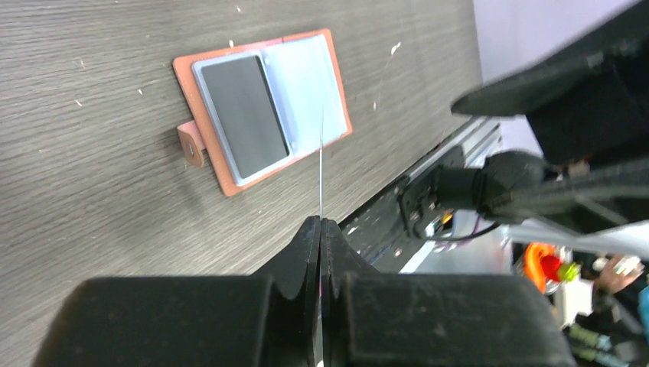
Give me the depth of the salmon card holder at column 210, row 145.

About 24.1 cm

Give me the depth of the point at column 23, row 173.

About 17.2 cm

Give me the depth of the point at column 495, row 30.

About 61.2 cm

Give me the depth of the point at column 488, row 242.

About 67.3 cm

Give me the depth of the point at column 236, row 171.

About 25.2 cm

Give me the depth of the point at column 611, row 133.

About 17.2 cm

Guess how far the point at column 135, row 290 is from the lens.

About 3.3 cm

How far apart, point to point, are the salmon card holder at column 210, row 145 and the point at column 135, row 290?

About 22.1 cm

